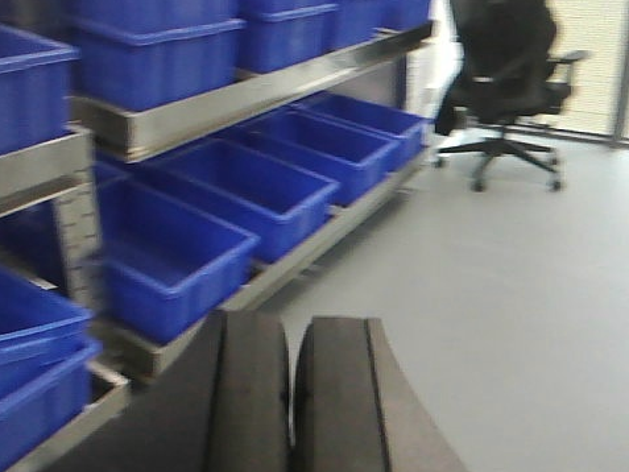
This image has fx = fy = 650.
Query: Please identify which of the spot at pixel x=36, y=252 and the black office chair seen at x=510, y=61 is nearest the camera.
Result: The spot at pixel x=36, y=252 is nearer.
Query: Give the depth of the spot at pixel x=551, y=413 relative to the camera. Measure in feet.
Result: 5.5 feet.
Query: What's the depth to the spot at pixel x=294, y=183, in feet?
Result: Approximately 7.1 feet.
Query: Does the spot at pixel x=392, y=119 fall at a range of less than 23 feet from the camera? Reply YES or NO.
Result: YES
Query: Compare the depth of the spot at pixel x=44, y=186 and the spot at pixel x=377, y=179. Which is farther?
Result: The spot at pixel x=377, y=179, it's more distant.
Query: What's the depth to the spot at pixel x=372, y=263, in feet?
Result: Approximately 7.8 feet.
Query: What is the Euclidean distance between the spot at pixel x=36, y=252 and the black office chair seen at x=510, y=61, in feet?
Result: roughly 7.8 feet
